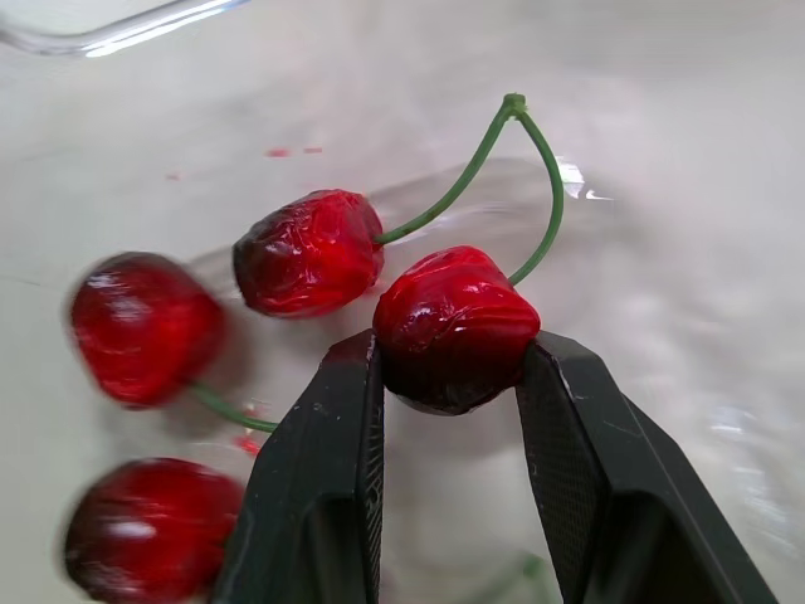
distance from the green stem located at x=205, y=395 to the red cherry located at x=311, y=257 (cm) = 4.3
physical length of the red cherry located at x=311, y=257 (cm) = 3.1
the red cherry located at x=311, y=257 width estimate (cm) = 2.2
